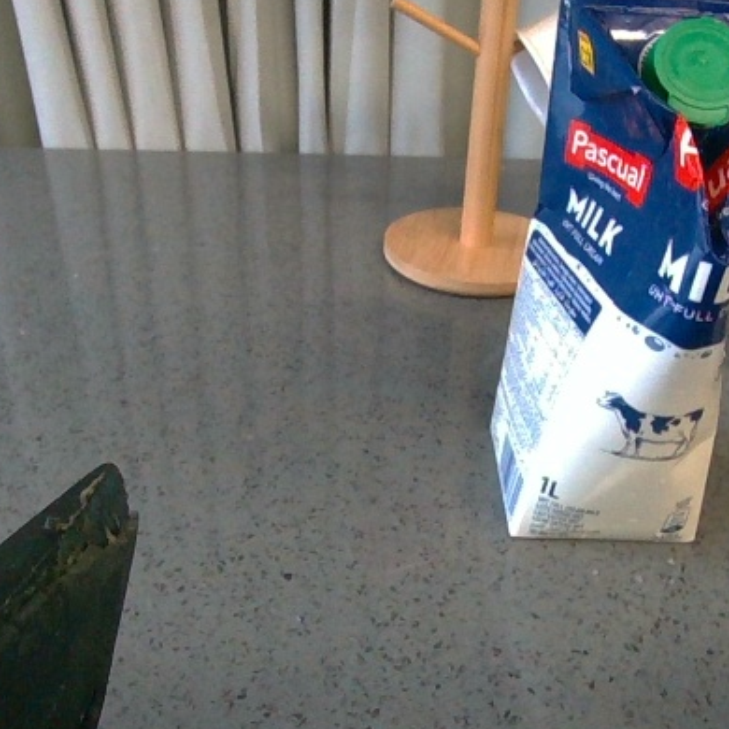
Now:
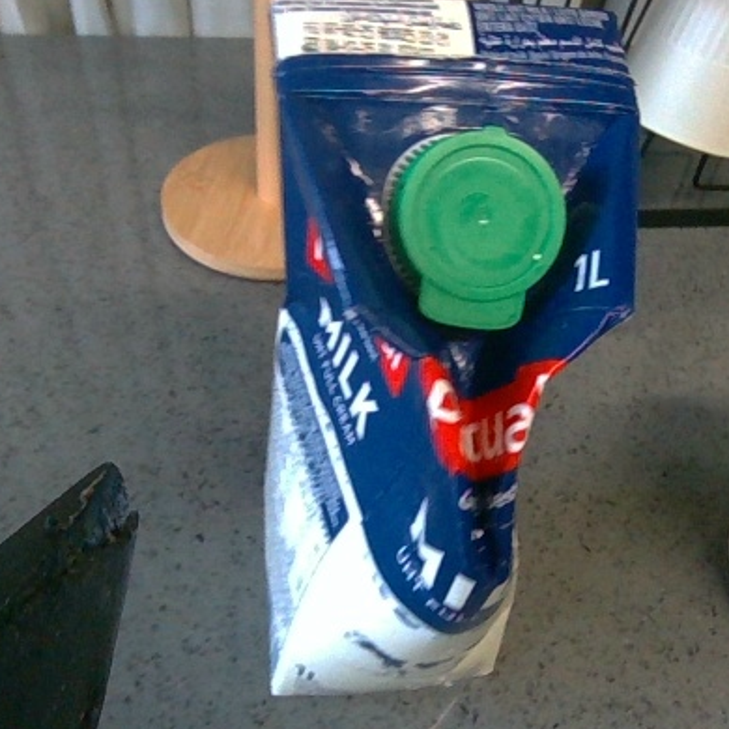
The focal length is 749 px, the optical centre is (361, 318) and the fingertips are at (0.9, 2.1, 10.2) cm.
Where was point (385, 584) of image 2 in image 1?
[637, 322]
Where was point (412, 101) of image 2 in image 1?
[654, 13]
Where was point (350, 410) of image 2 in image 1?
[598, 244]
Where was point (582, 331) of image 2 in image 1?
out of view
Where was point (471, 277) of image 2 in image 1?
[698, 94]
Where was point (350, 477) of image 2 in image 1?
[600, 284]
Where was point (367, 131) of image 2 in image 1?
[628, 27]
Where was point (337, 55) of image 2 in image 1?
out of view
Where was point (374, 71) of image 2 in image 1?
out of view
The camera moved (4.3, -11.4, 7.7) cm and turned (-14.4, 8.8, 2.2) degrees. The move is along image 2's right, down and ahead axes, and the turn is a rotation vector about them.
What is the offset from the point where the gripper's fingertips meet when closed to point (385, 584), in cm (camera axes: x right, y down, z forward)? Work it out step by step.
Same point in image 1: (637, 322)
Lens distortion: small
With the camera's turn undone = (637, 322) rotated by (14.4, -8.8, -2.2) degrees = (515, 125)
Parallax in y = 125 − 584 = -459 px
Pixels from centre = 125 − 318 = -193 px
Depth = (focal length × move down − pixels from centre × move ahead) ÷ parallax = (749 × (-11.4) − (-193) × 7.7) ÷ (-459) = (-8538.6 − (-1486.1)) ÷ (-459) = -7052.5 ÷ (-459) = 15.4 cm
Right of the camera = (x − centre x) × depth ÷ focal length = (385 − 361) × 15.4 ÷ 749 = 0.5 cm
Down from the camera = (y − centre y) × depth ÷ focal length = (584 − 318) × 15.4 ÷ 749 = 5.5 cm
From the fingertips = (right, down, depth) − fingertips = (0.5, 5.5, 15.4) − (0.9, 2.1, 10.2) = (-0.4, 3.4, 5.2) cm
Between the fingers? no
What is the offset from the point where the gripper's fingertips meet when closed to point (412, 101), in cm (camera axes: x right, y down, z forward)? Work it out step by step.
Same point in image 1: (654, 13)
Lens distortion: small
With the camera's turn undone = (654, 13) rotated by (14.4, -8.8, -2.2) degrees = (544, -225)
Parallax in y = -225 − 101 = -326 px
Pixels from centre = -225 − 318 = -543 px
Depth = (focal length × move down − pixels from centre × move ahead) ÷ parallax = (749 × (-11.4) − (-543) × 7.7) ÷ (-326) = (-8538.6 − (-4181.1)) ÷ (-326) = -4357.5 ÷ (-326) = 13.4 cm
Right of the camera = (x − centre x) × depth ÷ focal length = (412 − 361) × 13.4 ÷ 749 = 0.9 cm
Down from the camera = (y − centre y) × depth ÷ focal length = (101 − 318) × 13.4 ÷ 749 = -3.9 cm
From the fingertips = (right, down, depth) − fingertips = (0.9, -3.9, 13.4) − (0.9, 2.1, 10.2) = (0.0, -6.0, 3.2) cm
Between the fingers? no
